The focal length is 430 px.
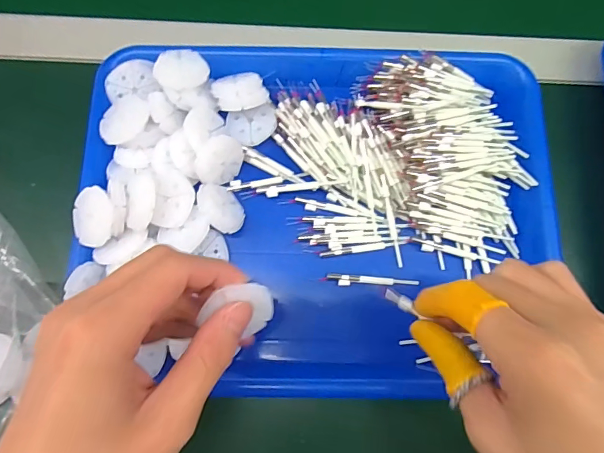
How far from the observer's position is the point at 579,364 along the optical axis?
0.526 ft

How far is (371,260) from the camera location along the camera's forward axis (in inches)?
12.21

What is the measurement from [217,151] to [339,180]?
89 mm

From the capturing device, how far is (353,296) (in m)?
0.302

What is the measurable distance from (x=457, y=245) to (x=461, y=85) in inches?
4.75

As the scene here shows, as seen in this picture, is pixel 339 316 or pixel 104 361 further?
pixel 339 316

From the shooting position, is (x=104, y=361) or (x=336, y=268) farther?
(x=336, y=268)

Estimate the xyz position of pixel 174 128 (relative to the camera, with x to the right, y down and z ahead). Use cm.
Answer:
(-9.2, -7.0, 30.4)

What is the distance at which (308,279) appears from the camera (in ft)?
1.001

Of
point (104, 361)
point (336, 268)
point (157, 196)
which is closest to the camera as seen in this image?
point (104, 361)

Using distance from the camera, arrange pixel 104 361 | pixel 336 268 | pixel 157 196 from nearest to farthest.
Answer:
pixel 104 361
pixel 157 196
pixel 336 268

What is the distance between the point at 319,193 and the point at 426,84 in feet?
0.359

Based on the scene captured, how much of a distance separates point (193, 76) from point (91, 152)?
9.1 cm

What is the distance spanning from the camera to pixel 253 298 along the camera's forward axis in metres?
0.219

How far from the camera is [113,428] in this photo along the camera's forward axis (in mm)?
169

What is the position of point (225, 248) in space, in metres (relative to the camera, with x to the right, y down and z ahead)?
(-0.055, 0.015, 0.304)

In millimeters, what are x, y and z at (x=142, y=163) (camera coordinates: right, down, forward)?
(-113, -45, 300)

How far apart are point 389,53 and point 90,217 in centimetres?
24.2

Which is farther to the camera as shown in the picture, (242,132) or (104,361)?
(242,132)

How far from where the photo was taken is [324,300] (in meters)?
0.301

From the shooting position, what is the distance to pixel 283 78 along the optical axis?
0.338 m

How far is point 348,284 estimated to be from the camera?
0.999 feet
